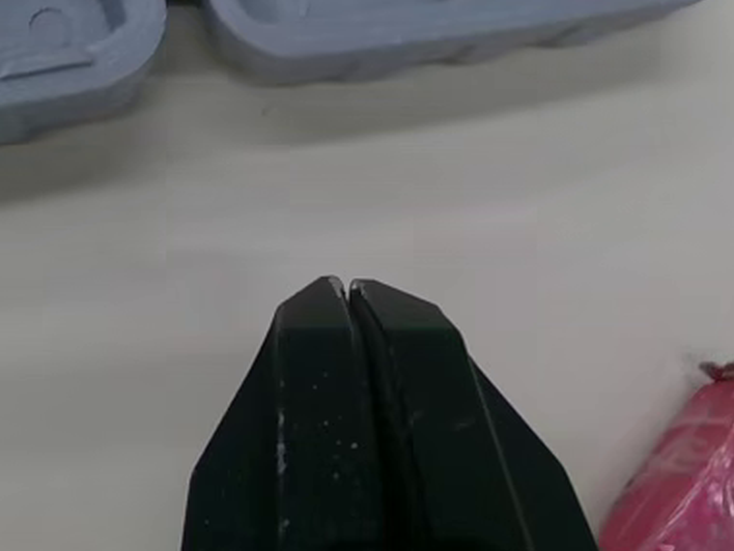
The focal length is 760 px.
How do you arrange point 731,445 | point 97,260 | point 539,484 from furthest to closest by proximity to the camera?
point 731,445
point 97,260
point 539,484

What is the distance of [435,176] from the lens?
0.528ft

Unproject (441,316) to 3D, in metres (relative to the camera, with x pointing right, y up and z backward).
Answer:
(0.008, -0.004, -0.081)

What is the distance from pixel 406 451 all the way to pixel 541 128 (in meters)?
0.124

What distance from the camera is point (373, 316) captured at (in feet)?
0.261

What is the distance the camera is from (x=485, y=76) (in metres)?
0.171

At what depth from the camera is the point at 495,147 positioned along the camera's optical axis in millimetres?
168

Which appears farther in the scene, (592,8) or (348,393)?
(592,8)

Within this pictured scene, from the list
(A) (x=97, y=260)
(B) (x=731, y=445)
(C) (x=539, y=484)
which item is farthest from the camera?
(B) (x=731, y=445)

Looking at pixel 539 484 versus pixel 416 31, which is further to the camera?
pixel 416 31

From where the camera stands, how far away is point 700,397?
16.7 centimetres

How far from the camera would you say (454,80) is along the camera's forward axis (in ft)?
0.550

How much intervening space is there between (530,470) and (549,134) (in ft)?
0.395

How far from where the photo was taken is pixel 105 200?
5.24 inches

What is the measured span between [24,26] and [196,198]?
0.044m

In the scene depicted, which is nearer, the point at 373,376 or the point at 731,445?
the point at 373,376

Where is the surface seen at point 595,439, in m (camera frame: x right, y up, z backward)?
(0.047, -0.033, -0.161)

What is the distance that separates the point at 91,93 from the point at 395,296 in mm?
71

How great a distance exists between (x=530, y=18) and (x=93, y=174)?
94 millimetres

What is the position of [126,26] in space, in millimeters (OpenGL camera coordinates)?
(-42, 43, -125)

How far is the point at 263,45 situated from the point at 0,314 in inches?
2.60

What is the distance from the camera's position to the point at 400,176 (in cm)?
15.8

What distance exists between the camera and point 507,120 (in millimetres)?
170
